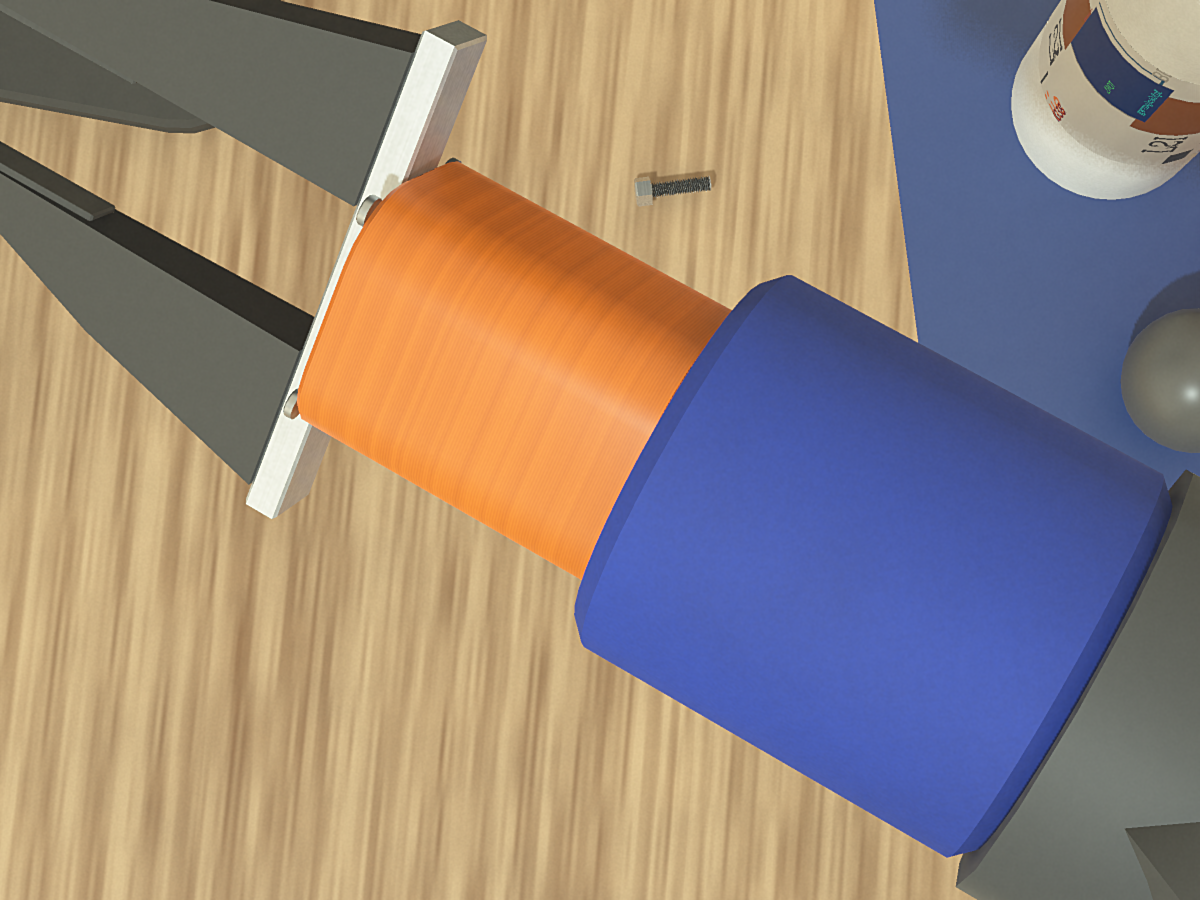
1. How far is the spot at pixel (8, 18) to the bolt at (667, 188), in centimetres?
20.9cm
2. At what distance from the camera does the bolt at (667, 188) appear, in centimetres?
64.1cm
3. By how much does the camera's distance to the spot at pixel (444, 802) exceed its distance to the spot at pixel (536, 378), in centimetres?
32.3cm
